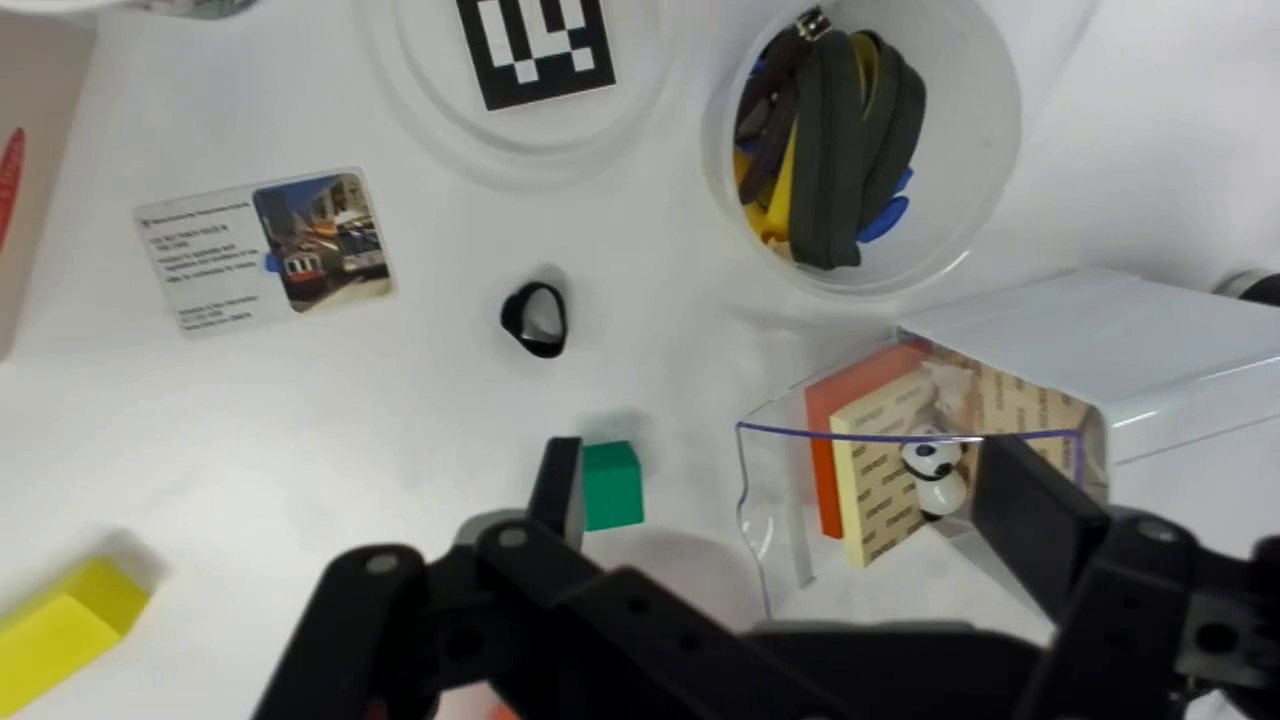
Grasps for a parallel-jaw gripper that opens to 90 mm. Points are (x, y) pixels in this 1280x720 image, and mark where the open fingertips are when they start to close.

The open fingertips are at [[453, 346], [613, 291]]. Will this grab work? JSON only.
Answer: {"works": true}

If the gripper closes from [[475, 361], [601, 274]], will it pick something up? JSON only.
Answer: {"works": true}

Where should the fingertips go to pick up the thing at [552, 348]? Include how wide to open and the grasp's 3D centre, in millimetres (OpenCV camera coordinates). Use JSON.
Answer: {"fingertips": [[502, 356], [583, 282]], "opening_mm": 49, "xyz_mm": [-46, -20, 325]}

